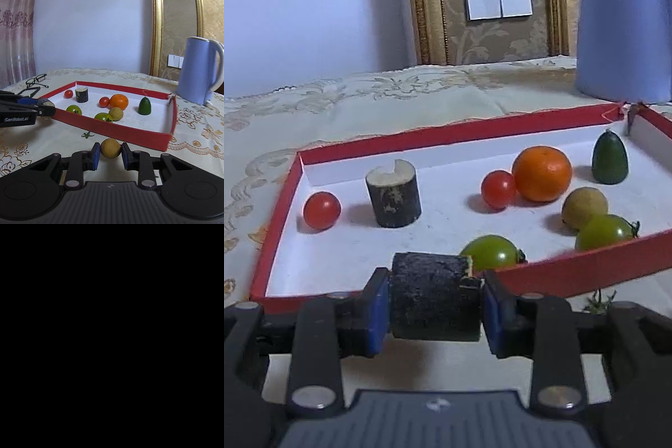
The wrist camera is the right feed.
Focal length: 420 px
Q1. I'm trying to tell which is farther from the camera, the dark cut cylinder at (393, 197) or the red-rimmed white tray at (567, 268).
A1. dark cut cylinder

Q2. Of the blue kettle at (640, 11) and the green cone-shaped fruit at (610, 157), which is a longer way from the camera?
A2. blue kettle

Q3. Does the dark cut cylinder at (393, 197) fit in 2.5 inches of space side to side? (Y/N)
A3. Y.

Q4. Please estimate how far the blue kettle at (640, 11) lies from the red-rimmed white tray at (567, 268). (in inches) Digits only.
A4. 15.4

